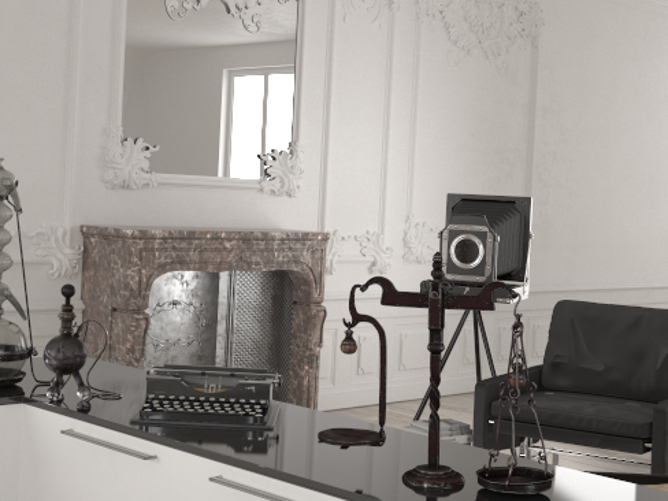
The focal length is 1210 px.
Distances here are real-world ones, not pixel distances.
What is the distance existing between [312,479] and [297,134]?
555 cm

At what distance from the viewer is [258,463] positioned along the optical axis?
266 cm

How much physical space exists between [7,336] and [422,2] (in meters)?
5.84

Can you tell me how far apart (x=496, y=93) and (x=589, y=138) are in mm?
1338

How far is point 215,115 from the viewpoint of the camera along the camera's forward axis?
7.48m

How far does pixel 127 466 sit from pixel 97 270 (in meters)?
3.88

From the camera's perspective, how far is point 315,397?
7.62 m

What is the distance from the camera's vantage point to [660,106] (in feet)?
36.4

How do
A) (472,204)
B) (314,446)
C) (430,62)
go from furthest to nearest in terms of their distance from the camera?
(430,62) > (472,204) > (314,446)

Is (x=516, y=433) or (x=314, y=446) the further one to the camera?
(x=516, y=433)

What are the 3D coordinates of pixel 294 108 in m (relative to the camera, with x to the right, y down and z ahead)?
(-0.26, -0.93, 7.92)

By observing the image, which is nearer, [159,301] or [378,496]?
[378,496]

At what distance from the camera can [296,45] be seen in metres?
7.91

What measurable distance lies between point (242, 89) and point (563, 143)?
11.5 feet

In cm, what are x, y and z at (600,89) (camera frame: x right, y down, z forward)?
(230, -139, 1040)

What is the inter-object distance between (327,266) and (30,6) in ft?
8.84

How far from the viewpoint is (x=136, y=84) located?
277 inches

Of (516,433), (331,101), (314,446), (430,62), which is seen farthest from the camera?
(430,62)

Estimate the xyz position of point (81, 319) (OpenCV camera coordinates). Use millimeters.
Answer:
(-1428, 389, 6869)

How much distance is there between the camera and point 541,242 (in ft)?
32.6

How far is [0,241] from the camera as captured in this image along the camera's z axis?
11.4 ft

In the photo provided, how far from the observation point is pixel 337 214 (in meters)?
8.27

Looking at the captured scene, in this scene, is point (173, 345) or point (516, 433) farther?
point (173, 345)
